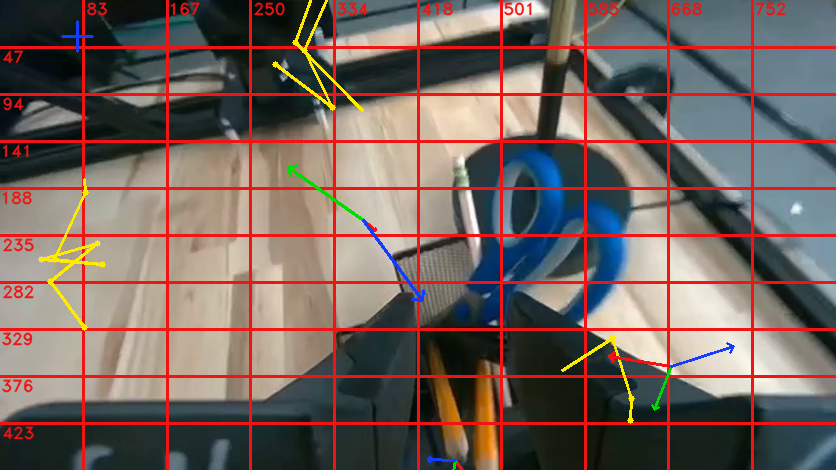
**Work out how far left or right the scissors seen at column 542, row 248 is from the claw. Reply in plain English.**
3.9 centimeters right to line up with the scissors seen at column 542, row 248.

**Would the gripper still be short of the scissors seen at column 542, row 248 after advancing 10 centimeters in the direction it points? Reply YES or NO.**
NO

